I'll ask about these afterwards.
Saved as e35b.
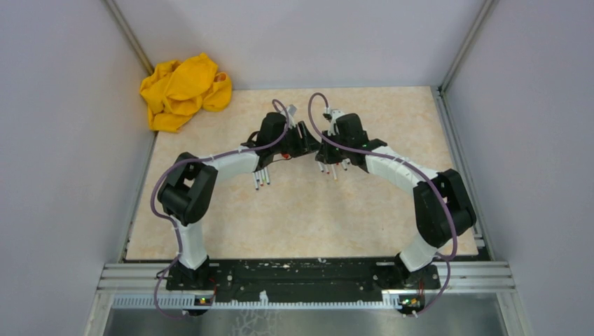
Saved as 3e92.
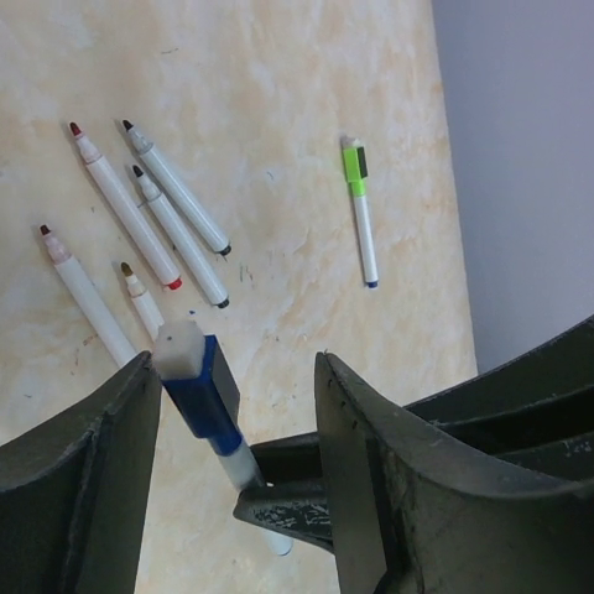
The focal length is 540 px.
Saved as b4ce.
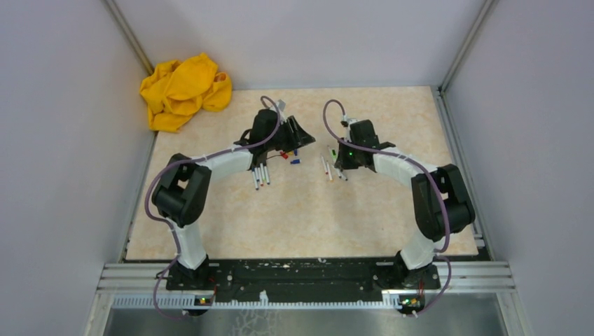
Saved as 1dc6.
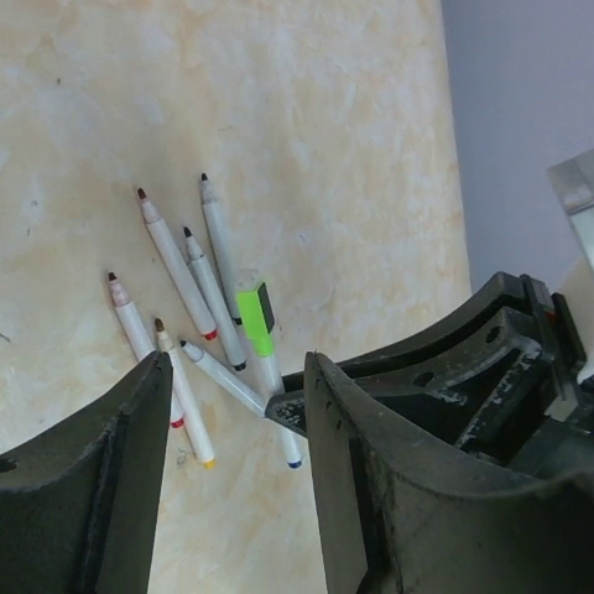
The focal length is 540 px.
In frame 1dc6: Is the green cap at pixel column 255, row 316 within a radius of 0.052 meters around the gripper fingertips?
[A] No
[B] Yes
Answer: A
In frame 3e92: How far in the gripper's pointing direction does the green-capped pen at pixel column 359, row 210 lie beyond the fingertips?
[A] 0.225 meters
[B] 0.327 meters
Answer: A
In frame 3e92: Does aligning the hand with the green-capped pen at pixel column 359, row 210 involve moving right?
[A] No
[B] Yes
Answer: B
